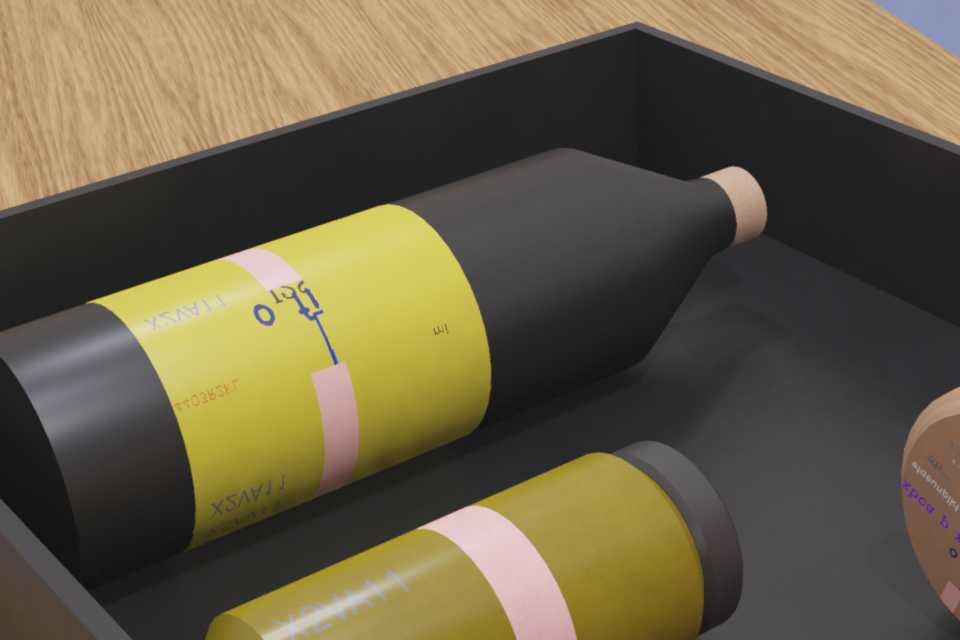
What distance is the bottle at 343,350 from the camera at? 63 cm
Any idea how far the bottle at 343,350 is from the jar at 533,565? 13 cm
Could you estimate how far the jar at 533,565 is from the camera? 53 cm
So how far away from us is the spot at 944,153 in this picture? 74 cm
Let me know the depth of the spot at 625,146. 89 cm
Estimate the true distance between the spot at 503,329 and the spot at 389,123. 18 cm
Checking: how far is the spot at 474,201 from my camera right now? 68 cm
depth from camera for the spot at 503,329 66 cm
